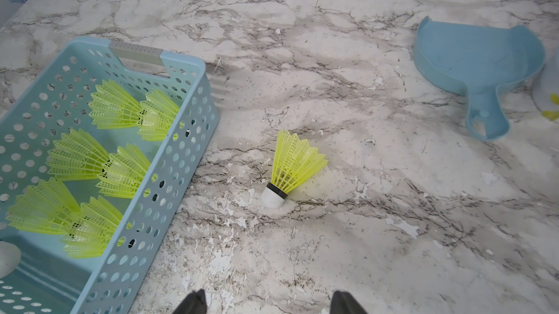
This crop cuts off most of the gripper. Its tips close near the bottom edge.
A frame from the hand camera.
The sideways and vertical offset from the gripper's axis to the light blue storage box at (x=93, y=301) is 5.4in left and 3.0in down.
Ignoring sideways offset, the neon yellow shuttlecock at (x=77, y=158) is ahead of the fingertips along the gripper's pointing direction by 7.4in.
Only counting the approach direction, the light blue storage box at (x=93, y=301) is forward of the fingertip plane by 2.3in.
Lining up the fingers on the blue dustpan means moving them 11.1in right and 3.2in up.
